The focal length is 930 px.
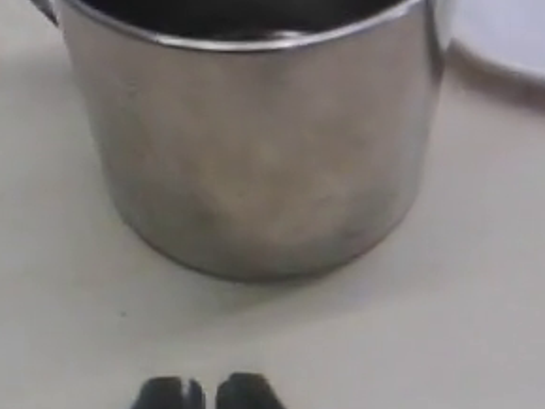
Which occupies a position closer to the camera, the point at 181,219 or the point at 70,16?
the point at 70,16

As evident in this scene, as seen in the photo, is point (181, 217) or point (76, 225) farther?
point (76, 225)

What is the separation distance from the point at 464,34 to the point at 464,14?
0.44 inches

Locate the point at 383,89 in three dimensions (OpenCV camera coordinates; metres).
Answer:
(0.020, -0.021, 0.172)

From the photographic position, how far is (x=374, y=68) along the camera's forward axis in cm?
16.6

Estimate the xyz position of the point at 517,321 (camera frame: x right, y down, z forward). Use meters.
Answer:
(0.052, 0.025, 0.203)

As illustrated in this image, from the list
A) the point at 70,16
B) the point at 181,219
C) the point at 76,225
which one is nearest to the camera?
the point at 70,16

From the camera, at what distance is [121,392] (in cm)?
19.4

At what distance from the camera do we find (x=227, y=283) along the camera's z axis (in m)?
0.209

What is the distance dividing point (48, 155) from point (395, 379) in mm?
102

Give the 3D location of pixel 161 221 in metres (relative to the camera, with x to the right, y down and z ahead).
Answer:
(-0.024, 0.004, 0.201)

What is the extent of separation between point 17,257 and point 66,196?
0.065 ft

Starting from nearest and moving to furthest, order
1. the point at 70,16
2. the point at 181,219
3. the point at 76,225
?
the point at 70,16 → the point at 181,219 → the point at 76,225

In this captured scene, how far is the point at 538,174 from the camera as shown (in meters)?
0.225

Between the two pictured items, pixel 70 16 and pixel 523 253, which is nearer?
pixel 70 16

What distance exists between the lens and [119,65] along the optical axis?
0.528 ft

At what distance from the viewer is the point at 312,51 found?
0.155m

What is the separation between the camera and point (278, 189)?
184 millimetres

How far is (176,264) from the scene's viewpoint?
21.2 centimetres

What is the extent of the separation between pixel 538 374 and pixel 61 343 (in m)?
0.102

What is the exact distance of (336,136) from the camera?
176 millimetres

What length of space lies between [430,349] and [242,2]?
0.100 m
